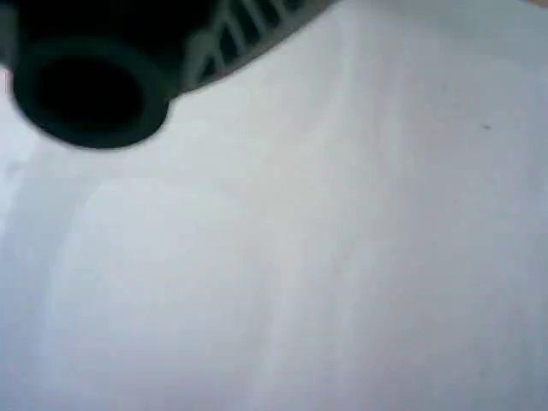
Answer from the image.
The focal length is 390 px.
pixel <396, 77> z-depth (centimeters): 20.5
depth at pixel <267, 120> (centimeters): 21.4
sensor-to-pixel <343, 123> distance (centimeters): 21.3
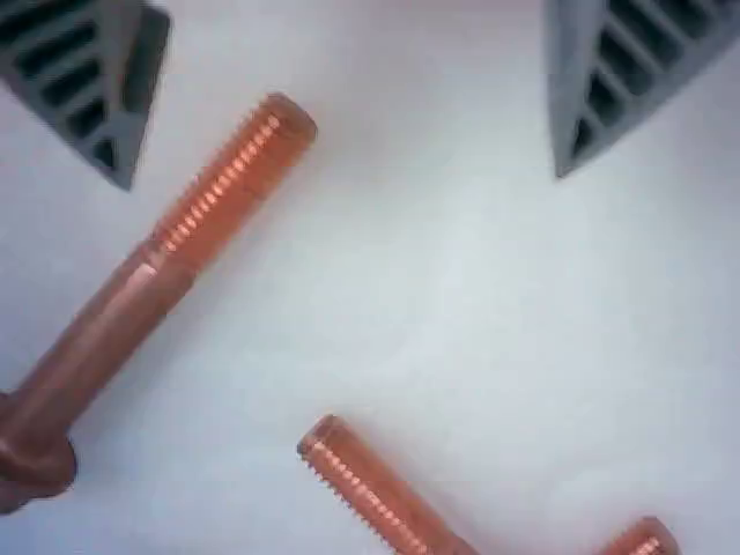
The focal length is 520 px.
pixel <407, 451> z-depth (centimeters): 15.0
